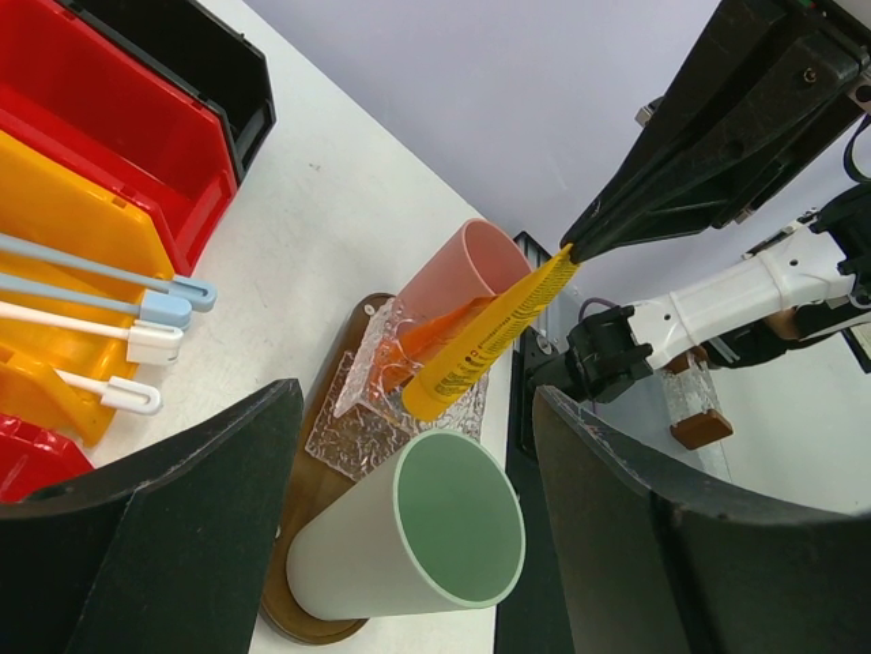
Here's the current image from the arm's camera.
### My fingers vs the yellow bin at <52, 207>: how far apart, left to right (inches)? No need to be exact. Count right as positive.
-8

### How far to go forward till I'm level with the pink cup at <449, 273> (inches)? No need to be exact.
8

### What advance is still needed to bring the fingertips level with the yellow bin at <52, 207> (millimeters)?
161

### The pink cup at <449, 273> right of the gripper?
Yes.

